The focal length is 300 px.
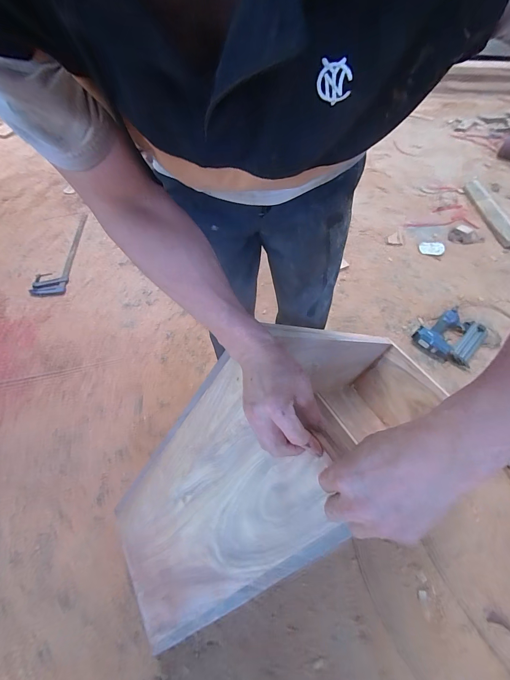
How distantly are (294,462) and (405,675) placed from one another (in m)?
0.67

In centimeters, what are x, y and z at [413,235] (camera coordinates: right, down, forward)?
(82.5, -54.7, 154.7)

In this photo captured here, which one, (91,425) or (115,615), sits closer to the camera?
(115,615)

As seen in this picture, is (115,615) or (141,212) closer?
(141,212)

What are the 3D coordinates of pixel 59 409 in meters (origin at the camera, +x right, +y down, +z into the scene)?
(-0.693, 0.247, 1.050)

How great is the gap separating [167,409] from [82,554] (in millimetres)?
446

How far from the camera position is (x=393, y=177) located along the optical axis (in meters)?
1.83

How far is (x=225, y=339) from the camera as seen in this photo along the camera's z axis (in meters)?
0.37

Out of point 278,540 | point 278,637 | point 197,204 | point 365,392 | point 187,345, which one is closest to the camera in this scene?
point 278,540

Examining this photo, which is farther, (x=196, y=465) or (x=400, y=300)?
(x=400, y=300)

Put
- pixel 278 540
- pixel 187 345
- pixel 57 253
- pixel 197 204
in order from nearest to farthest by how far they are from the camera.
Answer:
pixel 278 540, pixel 197 204, pixel 187 345, pixel 57 253

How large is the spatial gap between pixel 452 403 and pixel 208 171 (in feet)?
0.93

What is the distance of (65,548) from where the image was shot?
0.81m

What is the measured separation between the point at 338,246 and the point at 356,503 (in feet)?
1.54

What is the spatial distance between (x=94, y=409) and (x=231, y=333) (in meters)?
0.91

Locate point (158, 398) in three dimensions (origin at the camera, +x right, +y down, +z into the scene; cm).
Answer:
(-35.0, 21.3, 107.3)

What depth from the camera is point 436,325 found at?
1163 mm

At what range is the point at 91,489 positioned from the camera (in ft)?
2.94

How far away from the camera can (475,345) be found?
3.670 ft

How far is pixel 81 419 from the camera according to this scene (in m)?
1.03

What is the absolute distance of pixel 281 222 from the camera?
53.3 centimetres

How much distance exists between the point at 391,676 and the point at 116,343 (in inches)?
49.71

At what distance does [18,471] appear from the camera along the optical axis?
940 mm
